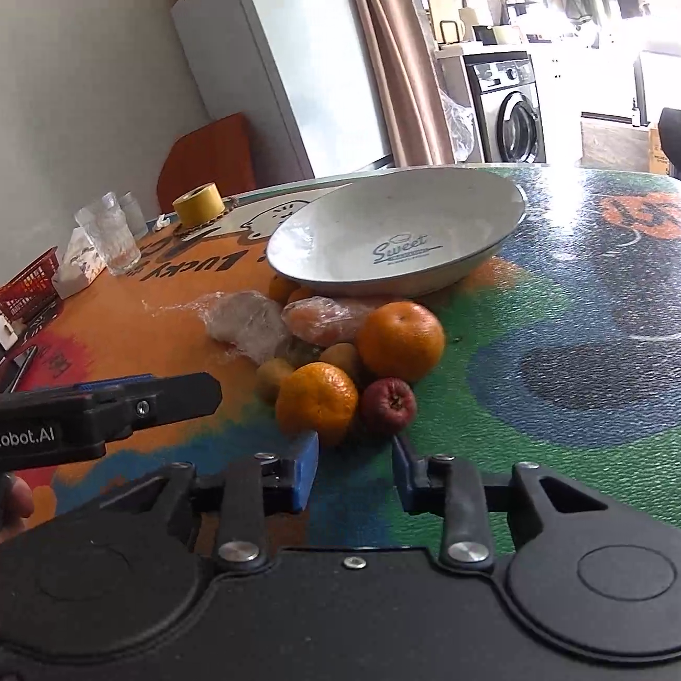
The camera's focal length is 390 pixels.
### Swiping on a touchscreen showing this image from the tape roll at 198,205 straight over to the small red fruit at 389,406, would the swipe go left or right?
right

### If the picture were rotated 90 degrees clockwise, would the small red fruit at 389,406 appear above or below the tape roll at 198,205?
below

